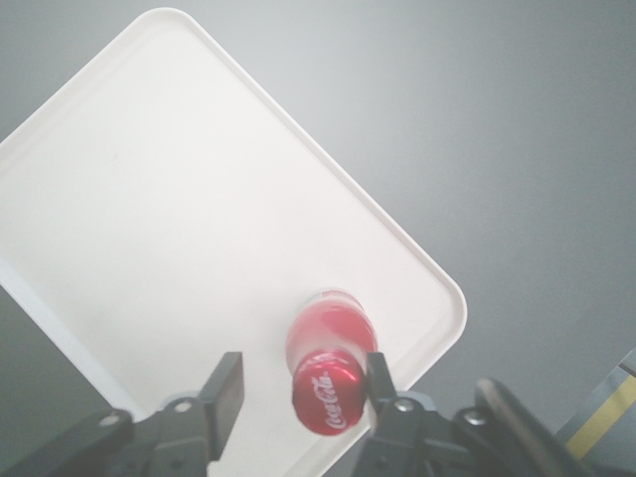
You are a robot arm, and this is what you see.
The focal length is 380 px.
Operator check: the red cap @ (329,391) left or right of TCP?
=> Right.
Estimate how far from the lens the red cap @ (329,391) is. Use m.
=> 0.135 meters.
